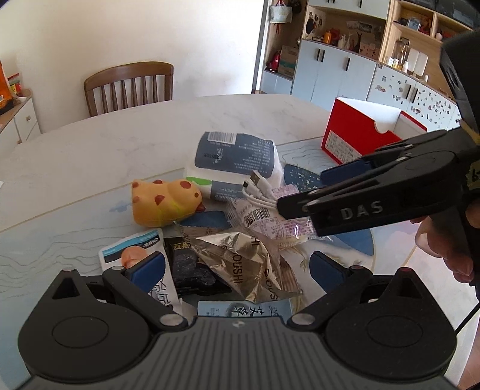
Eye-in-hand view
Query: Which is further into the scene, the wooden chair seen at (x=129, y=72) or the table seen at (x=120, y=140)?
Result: The wooden chair
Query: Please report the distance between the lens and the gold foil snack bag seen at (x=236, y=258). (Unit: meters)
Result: 0.139 m
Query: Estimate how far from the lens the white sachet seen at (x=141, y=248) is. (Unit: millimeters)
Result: 198 mm
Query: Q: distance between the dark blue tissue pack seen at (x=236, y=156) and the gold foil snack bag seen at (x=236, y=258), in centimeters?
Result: 14.8 cm
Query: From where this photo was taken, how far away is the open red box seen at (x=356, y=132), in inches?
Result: 12.7 in
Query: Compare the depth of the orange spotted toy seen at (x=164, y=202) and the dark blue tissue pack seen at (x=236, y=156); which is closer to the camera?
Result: The orange spotted toy
